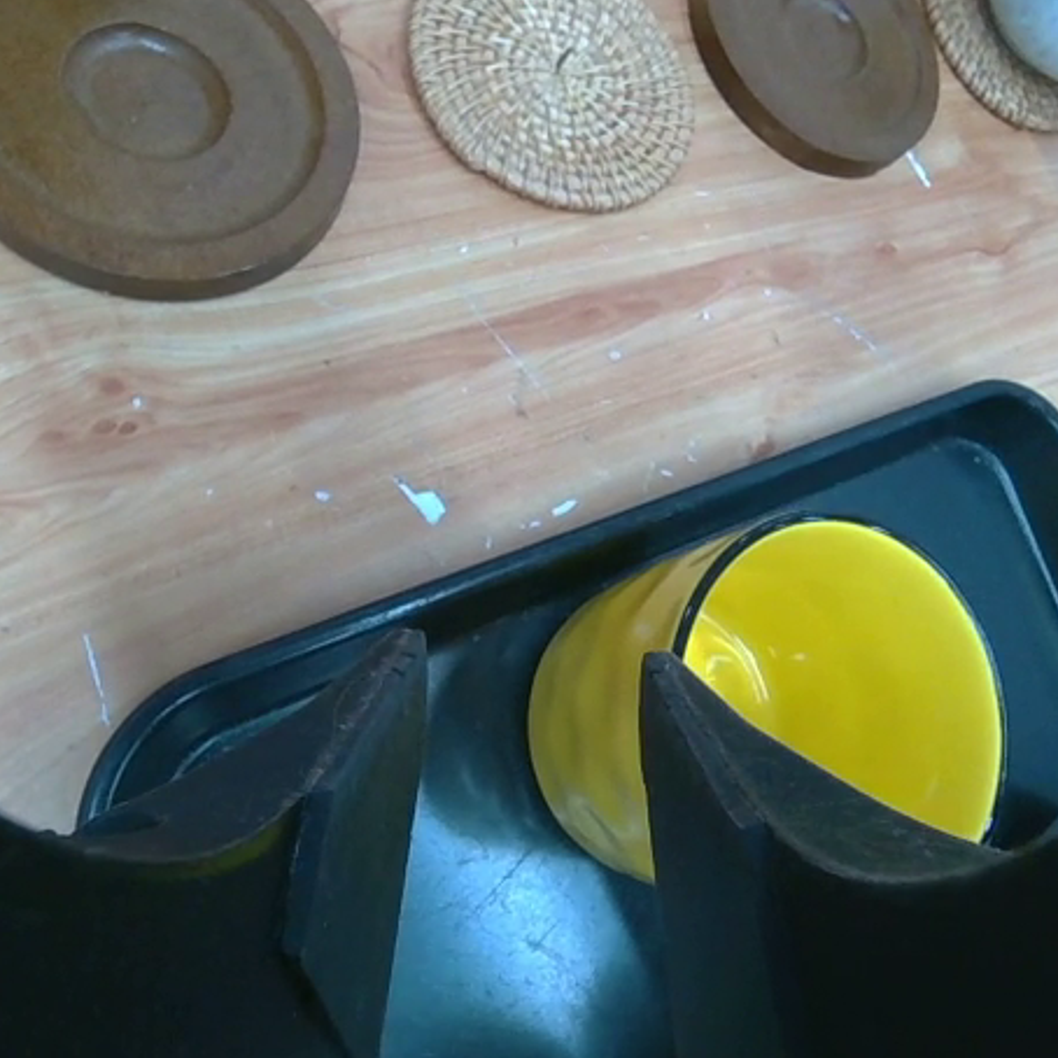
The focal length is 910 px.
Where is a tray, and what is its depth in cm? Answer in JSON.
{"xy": [527, 984], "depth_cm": 23.5}
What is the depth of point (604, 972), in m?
0.24
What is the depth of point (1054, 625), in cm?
33.5
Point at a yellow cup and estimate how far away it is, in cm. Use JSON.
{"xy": [816, 623], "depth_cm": 23.7}
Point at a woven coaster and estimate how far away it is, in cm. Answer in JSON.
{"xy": [553, 87], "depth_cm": 29.0}
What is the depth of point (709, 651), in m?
0.26
